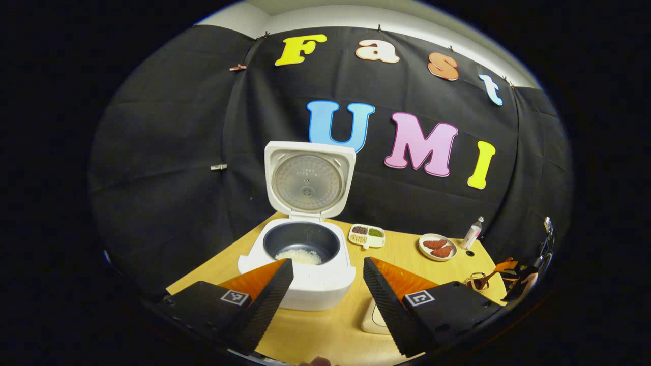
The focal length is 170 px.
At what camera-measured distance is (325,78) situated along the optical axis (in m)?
0.66

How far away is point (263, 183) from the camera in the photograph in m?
0.90

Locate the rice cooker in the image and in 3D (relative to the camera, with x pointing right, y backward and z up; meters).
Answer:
(297,277), at (-0.050, -0.240, -0.179)

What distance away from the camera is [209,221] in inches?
31.29

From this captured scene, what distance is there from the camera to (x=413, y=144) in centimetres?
66.2

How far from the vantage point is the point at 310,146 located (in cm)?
39.0

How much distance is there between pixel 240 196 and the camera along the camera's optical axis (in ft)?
3.00

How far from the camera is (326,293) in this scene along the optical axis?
0.22m

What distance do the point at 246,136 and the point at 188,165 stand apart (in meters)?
0.39

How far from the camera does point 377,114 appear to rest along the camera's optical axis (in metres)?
0.67

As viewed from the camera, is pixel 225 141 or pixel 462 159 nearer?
pixel 462 159

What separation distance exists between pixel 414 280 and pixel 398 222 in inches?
30.01

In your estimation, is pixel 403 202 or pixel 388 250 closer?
pixel 388 250

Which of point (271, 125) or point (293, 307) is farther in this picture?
point (271, 125)

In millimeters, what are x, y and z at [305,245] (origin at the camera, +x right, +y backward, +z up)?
(-69, -503, -220)

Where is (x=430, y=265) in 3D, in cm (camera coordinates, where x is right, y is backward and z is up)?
(41.1, -47.1, -35.0)

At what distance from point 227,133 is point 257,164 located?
30.2 centimetres

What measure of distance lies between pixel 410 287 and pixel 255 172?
3.093ft
